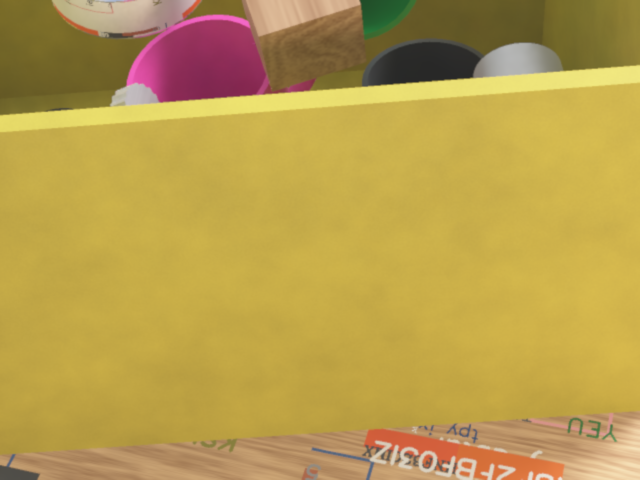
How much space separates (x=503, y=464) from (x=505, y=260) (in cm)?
12.7

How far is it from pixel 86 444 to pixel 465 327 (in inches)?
8.25

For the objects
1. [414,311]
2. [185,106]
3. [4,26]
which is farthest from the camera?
[4,26]

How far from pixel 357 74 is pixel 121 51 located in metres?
0.159

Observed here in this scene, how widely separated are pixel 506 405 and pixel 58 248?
241 mm

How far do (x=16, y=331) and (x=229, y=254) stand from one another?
11.2 centimetres

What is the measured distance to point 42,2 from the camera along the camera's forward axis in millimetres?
765

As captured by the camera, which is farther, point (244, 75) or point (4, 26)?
point (4, 26)

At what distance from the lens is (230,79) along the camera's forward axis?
65.3cm

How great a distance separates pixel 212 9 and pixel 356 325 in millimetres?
302

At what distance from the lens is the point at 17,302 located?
536 mm

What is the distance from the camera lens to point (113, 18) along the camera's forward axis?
60.0cm

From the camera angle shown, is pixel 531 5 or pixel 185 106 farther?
pixel 531 5

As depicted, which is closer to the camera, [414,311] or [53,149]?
[53,149]

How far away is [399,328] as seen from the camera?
558mm

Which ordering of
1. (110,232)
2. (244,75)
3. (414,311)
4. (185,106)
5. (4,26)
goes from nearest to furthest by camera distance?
(185,106)
(110,232)
(414,311)
(244,75)
(4,26)

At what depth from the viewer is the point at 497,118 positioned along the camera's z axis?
1.525 ft

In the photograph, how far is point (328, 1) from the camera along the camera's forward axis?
539mm

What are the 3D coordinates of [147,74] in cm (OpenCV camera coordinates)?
(-8.9, -8.6, 61.7)

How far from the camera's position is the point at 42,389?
584mm

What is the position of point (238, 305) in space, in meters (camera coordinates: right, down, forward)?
(-0.037, 0.030, 0.542)

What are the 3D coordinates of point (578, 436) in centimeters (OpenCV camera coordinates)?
(13.1, 10.0, 60.5)

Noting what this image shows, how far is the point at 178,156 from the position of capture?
1.555 feet
